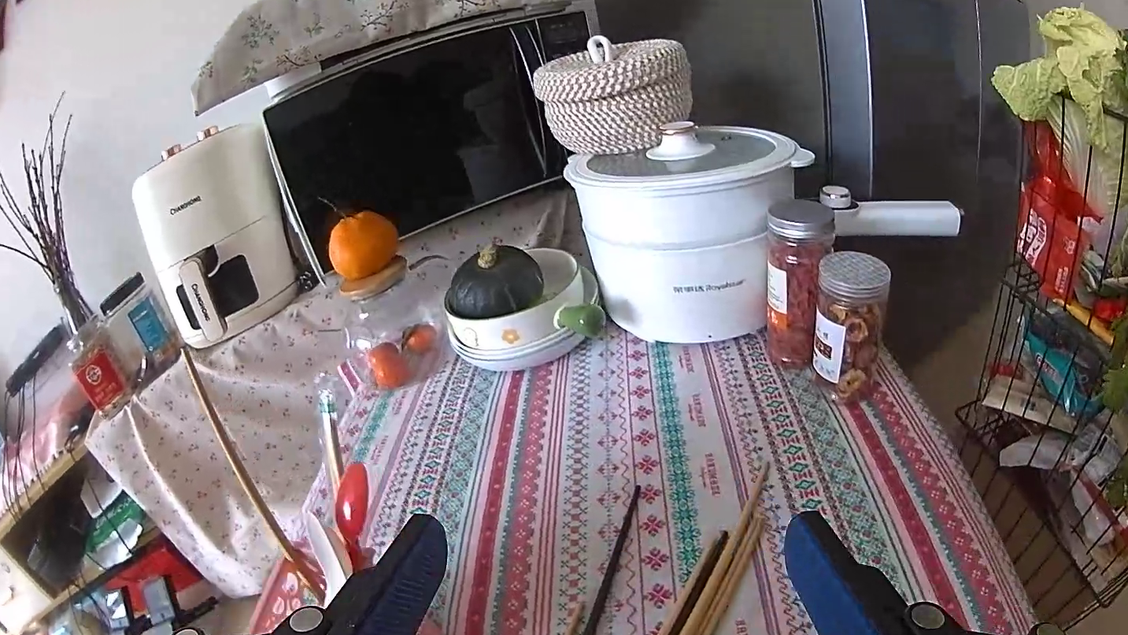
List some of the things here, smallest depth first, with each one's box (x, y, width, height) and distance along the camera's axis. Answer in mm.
1. red spoon: [335, 462, 34, 110], 200 mm
2. glass jar: [812, 251, 79, 152], 315 mm
3. glass jar: [767, 199, 67, 169], 346 mm
4. white electric pot: [564, 122, 236, 221], 387 mm
5. white woven basket: [533, 36, 159, 117], 401 mm
6. orange fruit: [327, 210, 71, 70], 438 mm
7. dark green pumpkin: [446, 243, 98, 77], 458 mm
8. white bowl: [449, 268, 151, 104], 472 mm
9. white bowl: [446, 248, 139, 107], 491 mm
10. orange fruit: [366, 342, 46, 48], 501 mm
11. black microwave oven: [263, 2, 333, 277], 515 mm

